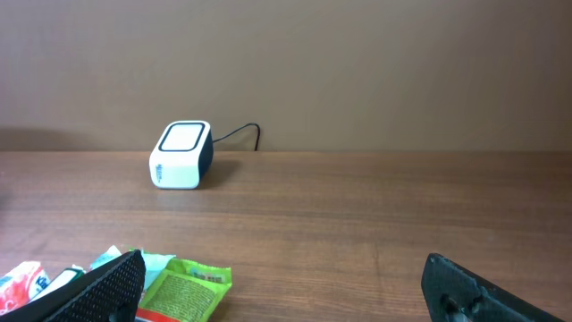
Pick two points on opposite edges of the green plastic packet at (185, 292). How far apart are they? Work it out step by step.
True size ≈ 6.6 cm
Opposite edges: (150, 286), (221, 300)
Size in the image = √((221 - 150)² + (300 - 286)²) = 72 px
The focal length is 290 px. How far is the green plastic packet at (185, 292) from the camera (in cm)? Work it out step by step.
Depth = focal length × true size / size in the image = 290 × 6.6 / 72 = 26.6 cm
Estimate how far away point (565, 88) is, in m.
0.52
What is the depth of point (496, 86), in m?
0.53
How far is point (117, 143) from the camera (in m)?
0.68
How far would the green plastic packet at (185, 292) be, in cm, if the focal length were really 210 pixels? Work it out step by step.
Depth = focal length × true size / size in the image = 210 × 6.6 / 72 = 19.2 cm
